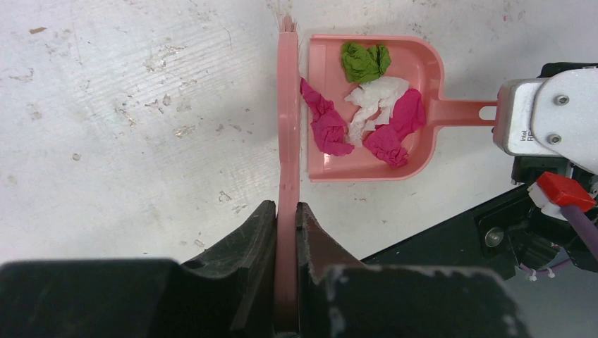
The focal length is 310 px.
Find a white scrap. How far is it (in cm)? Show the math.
Location: (379, 93)
Edges: (349, 125), (403, 79)
Size in pixels = √((403 - 349)² + (125 - 79)²) = 71 px
Real size ≈ 7.0 cm
Distance = focal length · real size / size in pixels = 310 · 7.0 / 71 = 30.6 cm
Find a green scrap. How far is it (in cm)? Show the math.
Location: (366, 63)
Edges: (342, 62), (390, 62)
Size in pixels = 390 - 342 = 48 px
Real size ≈ 4.5 cm
Distance = focal length · real size / size in pixels = 310 · 4.5 / 48 = 29.1 cm
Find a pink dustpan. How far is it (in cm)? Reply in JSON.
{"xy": [416, 66], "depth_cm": 31.0}
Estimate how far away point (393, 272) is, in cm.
3.3
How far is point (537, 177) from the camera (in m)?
0.168
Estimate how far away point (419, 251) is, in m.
0.402
